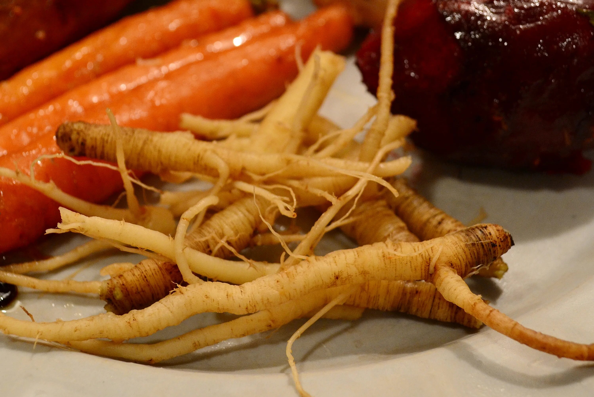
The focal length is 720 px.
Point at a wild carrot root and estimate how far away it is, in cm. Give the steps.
Location: (201, 154)
Edge pixels: (56, 135), (403, 171)
Size in the image = √((403 - 56)² + (171 - 135)²) = 349 px
Actual size ≈ 9.0 cm
Depth = focal length × actual size / size in the image = 720 × 9.0 / 349 = 18.6 cm
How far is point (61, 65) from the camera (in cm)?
23.7
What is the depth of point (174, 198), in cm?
19.8
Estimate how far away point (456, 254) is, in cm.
16.7
